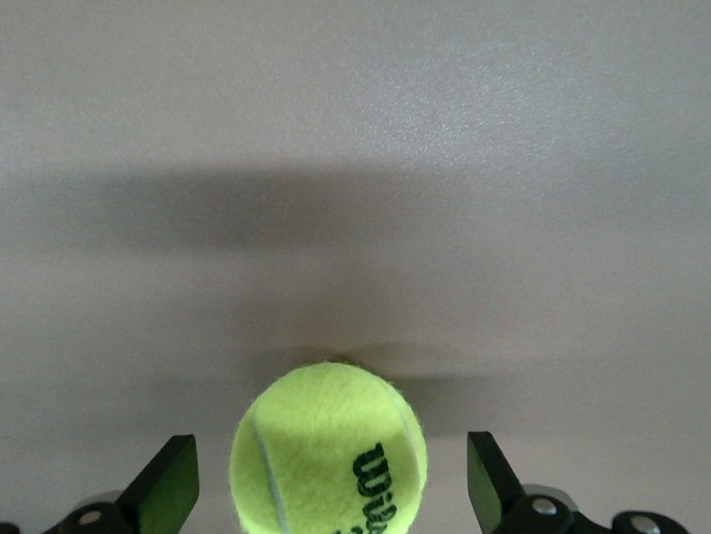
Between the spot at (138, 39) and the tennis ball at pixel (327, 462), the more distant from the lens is the spot at (138, 39).
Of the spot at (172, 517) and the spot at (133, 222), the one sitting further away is the spot at (133, 222).
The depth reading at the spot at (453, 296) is 0.18 m.
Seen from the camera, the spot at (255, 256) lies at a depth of 0.18 m.
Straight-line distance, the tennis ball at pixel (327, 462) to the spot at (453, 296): 0.08 m.
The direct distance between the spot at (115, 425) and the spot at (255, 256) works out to 0.10 m.
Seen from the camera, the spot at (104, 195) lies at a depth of 0.17 m.
